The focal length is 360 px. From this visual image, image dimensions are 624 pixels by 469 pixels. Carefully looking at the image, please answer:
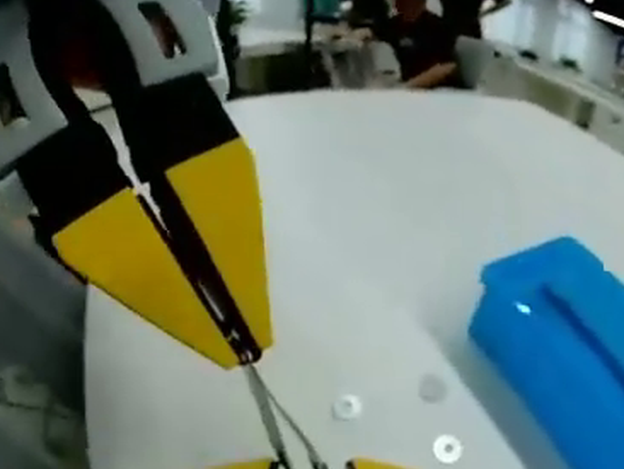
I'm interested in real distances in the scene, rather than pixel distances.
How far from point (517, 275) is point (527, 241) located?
0.131 metres

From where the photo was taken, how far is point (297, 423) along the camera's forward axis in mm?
174

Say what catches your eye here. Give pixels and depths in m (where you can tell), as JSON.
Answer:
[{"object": "blue rectangular plastic container", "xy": [589, 358], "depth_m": 0.203}, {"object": "thin metal tweezers", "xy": [268, 416]}, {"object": "smooth white worktop", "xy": [406, 224], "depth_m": 0.333}]

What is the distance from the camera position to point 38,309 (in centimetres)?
21.6

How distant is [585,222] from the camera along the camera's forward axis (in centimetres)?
36.7

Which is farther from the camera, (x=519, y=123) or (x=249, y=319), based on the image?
(x=519, y=123)

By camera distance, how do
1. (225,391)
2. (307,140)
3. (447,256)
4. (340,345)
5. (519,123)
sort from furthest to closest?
(519,123) → (307,140) → (447,256) → (340,345) → (225,391)

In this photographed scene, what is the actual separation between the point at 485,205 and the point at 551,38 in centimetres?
525.4

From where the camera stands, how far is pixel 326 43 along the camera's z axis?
198.9cm

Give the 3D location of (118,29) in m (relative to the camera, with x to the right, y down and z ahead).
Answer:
(-0.046, -0.051, 0.068)

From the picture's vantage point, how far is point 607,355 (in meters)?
0.199

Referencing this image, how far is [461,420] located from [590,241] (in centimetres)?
30.9

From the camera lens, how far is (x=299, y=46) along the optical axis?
197.9cm

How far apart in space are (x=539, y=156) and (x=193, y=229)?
25.48 inches

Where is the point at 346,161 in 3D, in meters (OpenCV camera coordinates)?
(0.043, -0.092, 0.444)

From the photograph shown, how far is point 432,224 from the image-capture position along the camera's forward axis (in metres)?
0.335

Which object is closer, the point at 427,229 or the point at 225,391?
the point at 225,391

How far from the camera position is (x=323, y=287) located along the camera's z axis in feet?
0.855
